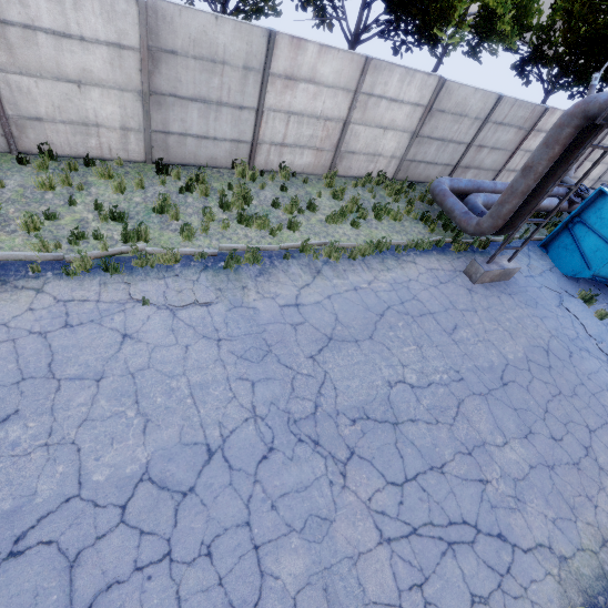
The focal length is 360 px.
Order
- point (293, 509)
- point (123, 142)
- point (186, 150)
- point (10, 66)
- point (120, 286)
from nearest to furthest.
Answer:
point (293, 509)
point (120, 286)
point (10, 66)
point (123, 142)
point (186, 150)

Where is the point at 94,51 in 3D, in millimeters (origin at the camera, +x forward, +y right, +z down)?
(7877, -4430, -5383)

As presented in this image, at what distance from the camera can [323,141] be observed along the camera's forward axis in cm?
1155

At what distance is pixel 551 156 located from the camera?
27.8 ft

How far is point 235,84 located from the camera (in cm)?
943

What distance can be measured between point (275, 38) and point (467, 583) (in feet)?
38.9

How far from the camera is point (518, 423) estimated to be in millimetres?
7448

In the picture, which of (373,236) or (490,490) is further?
(373,236)

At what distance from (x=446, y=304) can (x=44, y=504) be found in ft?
29.7

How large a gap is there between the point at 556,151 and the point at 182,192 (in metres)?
9.50

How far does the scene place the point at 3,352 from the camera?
5.79m

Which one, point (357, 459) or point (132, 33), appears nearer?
point (357, 459)

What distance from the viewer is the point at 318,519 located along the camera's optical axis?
5.27 metres

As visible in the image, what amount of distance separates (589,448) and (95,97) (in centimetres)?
1373

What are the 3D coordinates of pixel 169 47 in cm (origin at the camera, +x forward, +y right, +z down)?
(837, -306, -589)

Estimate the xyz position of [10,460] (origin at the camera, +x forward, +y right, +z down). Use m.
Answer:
(4.87, -3.83, 2.06)

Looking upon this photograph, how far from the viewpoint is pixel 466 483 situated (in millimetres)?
6228

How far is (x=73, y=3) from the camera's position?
7.20m

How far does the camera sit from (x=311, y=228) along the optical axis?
10252 millimetres

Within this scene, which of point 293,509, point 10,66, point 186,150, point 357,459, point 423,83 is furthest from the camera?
point 423,83

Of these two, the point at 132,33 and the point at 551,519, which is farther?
the point at 132,33

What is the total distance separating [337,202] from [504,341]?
6523mm

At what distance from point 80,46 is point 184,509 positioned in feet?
30.1
